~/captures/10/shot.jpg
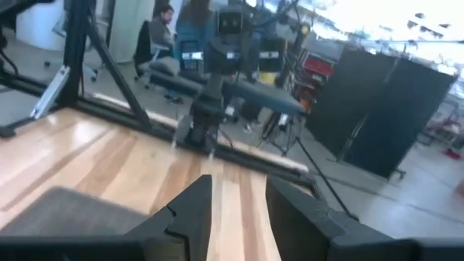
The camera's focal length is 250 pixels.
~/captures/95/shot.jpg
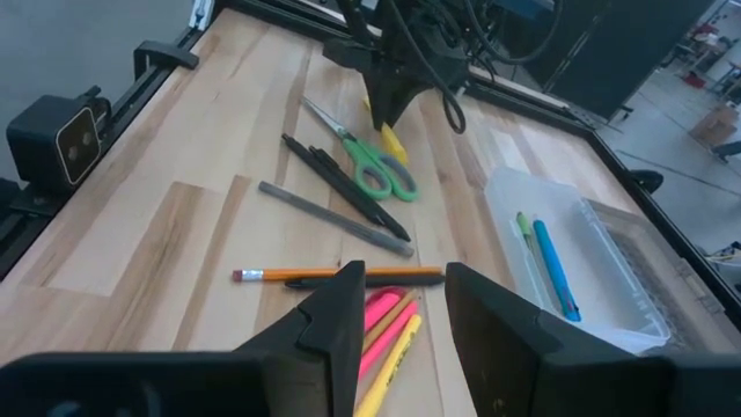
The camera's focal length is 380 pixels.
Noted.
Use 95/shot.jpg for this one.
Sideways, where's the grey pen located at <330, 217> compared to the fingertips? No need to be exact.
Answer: 47 mm left
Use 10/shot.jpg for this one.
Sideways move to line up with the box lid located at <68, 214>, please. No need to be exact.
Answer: 182 mm left
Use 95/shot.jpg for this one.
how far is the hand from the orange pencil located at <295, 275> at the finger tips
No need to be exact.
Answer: 181 mm
